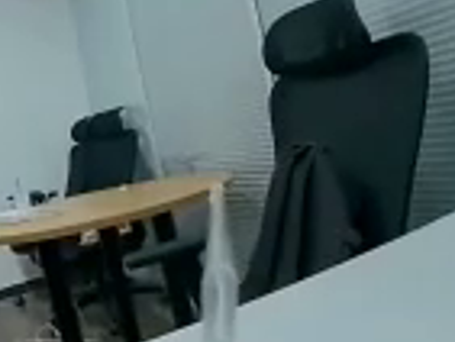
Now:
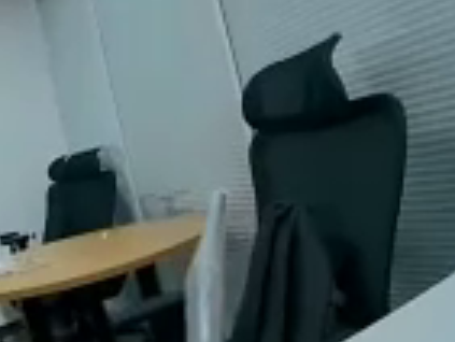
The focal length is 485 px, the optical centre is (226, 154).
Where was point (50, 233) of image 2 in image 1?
[70, 189]
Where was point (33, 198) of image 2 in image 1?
[56, 157]
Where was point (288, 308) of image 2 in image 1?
[303, 244]
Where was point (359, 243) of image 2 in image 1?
[377, 186]
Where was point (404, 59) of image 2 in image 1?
[431, 13]
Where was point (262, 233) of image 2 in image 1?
[279, 174]
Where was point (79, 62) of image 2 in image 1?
[103, 22]
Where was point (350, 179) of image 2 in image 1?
[369, 121]
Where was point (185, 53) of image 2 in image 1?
[209, 7]
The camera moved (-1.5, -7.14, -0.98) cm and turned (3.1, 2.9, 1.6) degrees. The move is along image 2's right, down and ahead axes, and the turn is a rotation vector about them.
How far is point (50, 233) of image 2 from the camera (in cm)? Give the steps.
Match in image 1: (70, 189)
Lens distortion: too large to triangulate
Depth by eye ≈ 332.5 cm
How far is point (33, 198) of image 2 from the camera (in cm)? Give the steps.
Match in image 1: (56, 157)
Lens distortion: too large to triangulate
Depth by eye ≈ 349.7 cm
